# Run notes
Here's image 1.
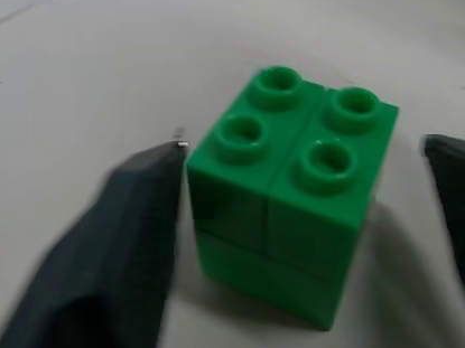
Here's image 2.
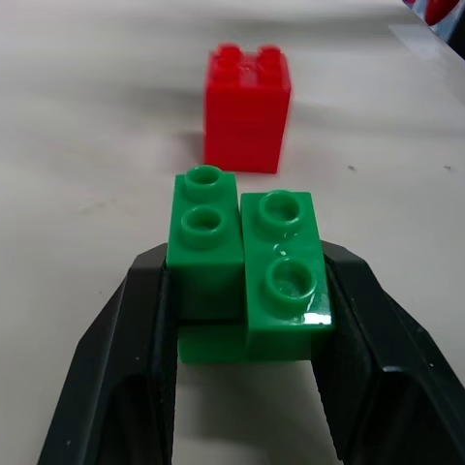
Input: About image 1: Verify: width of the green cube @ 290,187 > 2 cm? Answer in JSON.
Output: {"answer": true}
